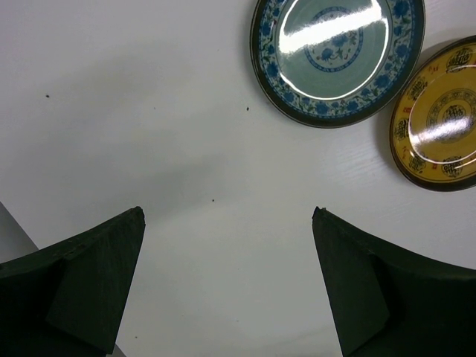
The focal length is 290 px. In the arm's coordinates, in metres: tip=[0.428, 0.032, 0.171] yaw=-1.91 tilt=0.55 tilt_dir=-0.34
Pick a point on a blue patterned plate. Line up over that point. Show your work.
Blue patterned plate: at (332, 59)
Going straight down, the gripper lands at: (233, 148)
Gap right in the picture ≈ 0.092 m
Gap up in the picture ≈ 0.084 m
Picture right, in the arm's axes = (cos(yaw), sin(yaw)) = (cos(-1.91), sin(-1.91)) = (-0.333, -0.943)
Picture up, in the arm's axes = (-sin(yaw), cos(yaw)) = (0.943, -0.333)
Move = gap right × picture right + gap up × picture up = 0.092 × (-0.333, -0.943) + 0.084 × (0.943, -0.333) = (0.049, -0.115) m
Target = tip + move = (0.428, 0.032) + (0.049, -0.115) = (0.477, -0.083) m
Length of the move = √(0.049² + (-0.115)²) = 0.125 m
Already lined up (within 0.02 m)? 0.125 ≥ 0.02, so no
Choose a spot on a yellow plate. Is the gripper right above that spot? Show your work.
Yellow plate: at (433, 118)
Going straight down, the gripper lands at: (233, 148)
Gap right in the picture ≈ 0.203 m
Gap up in the picture ≈ 0.029 m
Picture right, in the arm's axes = (cos(yaw), sin(yaw)) = (cos(-1.91), sin(-1.91)) = (-0.333, -0.943)
Picture up, in the arm's axes = (-sin(yaw), cos(yaw)) = (0.943, -0.333)
Move = gap right × picture right + gap up × picture up = 0.203 × (-0.333, -0.943) + 0.029 × (0.943, -0.333) = (-0.040, -0.201) m
Target = tip + move = (0.428, 0.032) + (-0.040, -0.201) = (0.388, -0.169) m
Length of the move = √((-0.040)² + (-0.201)²) = 0.205 m
Lined up (within 0.02 m)? 0.205 ≥ 0.02, so no
